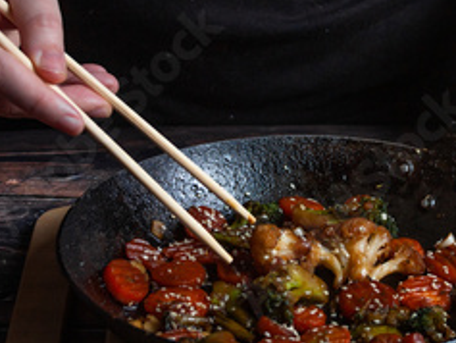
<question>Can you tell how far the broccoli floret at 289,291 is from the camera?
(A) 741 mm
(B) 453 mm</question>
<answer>A</answer>
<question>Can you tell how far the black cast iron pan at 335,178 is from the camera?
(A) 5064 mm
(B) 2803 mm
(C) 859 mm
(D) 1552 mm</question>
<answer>C</answer>
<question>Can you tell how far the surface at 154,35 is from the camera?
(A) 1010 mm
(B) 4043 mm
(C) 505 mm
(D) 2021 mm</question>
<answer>A</answer>
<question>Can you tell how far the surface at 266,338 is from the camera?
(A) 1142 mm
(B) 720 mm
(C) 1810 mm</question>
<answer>B</answer>
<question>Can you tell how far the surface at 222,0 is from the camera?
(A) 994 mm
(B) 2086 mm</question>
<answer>A</answer>
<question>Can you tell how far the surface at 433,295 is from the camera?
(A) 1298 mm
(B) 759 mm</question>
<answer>B</answer>
